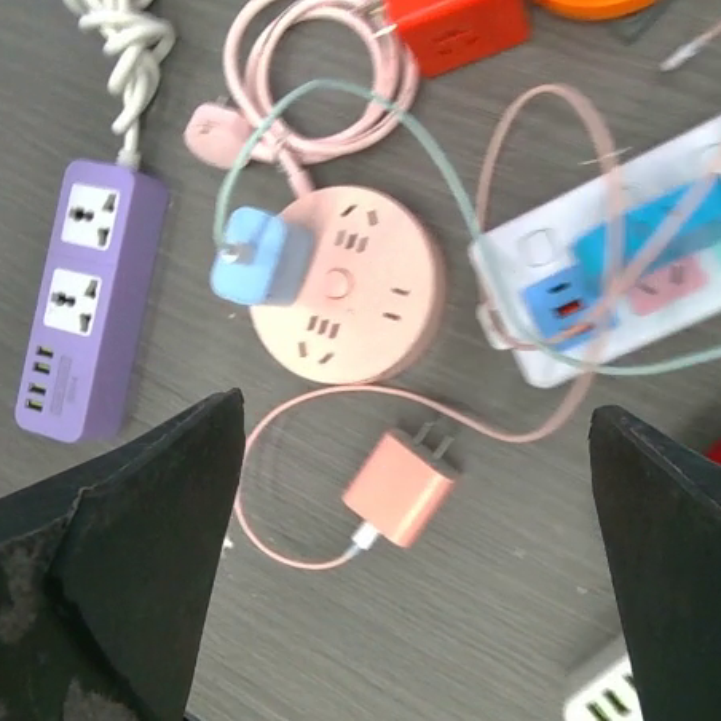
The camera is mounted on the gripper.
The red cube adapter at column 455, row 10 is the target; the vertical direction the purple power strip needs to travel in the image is up.
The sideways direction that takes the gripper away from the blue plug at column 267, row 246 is right.
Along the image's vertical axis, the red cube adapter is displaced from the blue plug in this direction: up.
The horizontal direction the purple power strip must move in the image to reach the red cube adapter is right.
